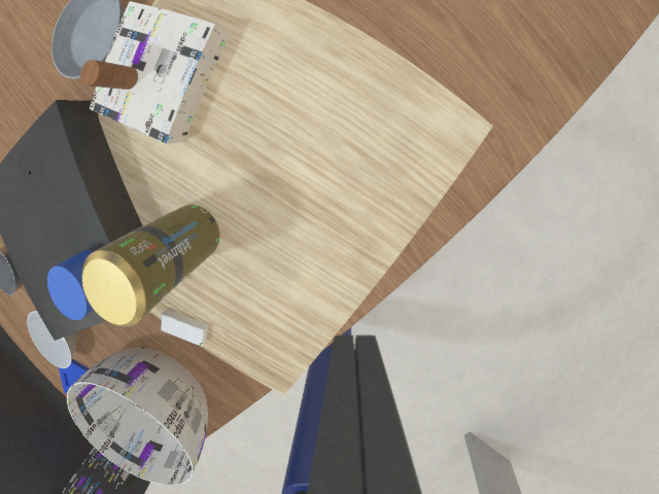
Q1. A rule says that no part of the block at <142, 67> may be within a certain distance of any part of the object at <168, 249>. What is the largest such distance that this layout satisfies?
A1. 6 cm

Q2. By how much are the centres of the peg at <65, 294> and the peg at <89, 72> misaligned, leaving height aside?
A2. 18 cm

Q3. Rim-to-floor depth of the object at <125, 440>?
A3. 9 cm

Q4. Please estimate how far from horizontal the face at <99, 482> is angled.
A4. 90 deg

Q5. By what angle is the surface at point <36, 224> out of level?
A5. 0 deg

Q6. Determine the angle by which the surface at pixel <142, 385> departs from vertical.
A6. 3 deg

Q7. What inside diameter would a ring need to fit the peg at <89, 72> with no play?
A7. 2 cm

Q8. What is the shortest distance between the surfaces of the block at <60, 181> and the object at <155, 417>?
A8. 4 cm

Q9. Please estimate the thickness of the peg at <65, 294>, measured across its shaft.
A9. 5 cm

